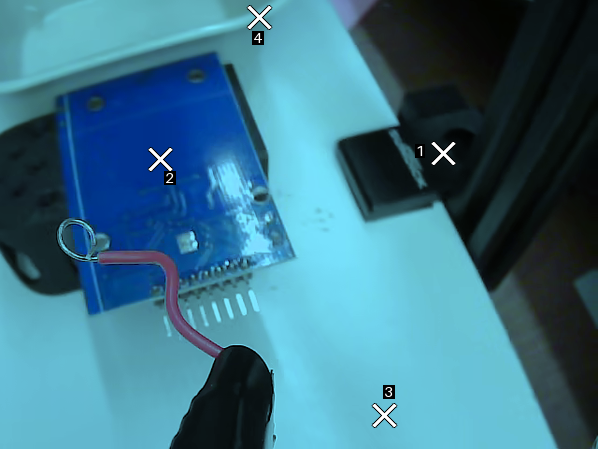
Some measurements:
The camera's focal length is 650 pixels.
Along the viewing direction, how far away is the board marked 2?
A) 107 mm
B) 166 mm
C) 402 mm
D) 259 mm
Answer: D) 259 mm
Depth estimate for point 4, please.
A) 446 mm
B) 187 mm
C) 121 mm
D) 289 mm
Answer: D) 289 mm
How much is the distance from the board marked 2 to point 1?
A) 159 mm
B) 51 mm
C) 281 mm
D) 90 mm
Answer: A) 159 mm
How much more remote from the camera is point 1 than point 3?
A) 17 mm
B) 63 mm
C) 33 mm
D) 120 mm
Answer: B) 63 mm
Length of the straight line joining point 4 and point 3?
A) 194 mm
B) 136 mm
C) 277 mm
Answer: A) 194 mm
